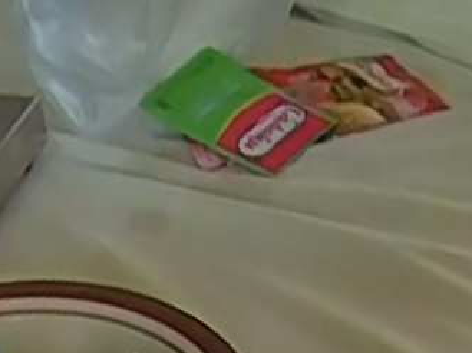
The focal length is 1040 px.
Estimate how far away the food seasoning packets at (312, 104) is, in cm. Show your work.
Endpoints: (144, 96), (446, 110)
Actual span ≈ 17.5 cm
Span in the image = √((446 − 144)² + (110 − 96)²) = 302 px
Depth = focal length × actual span / span in the image = 1040 × 17.5 / 302 = 60.3 cm
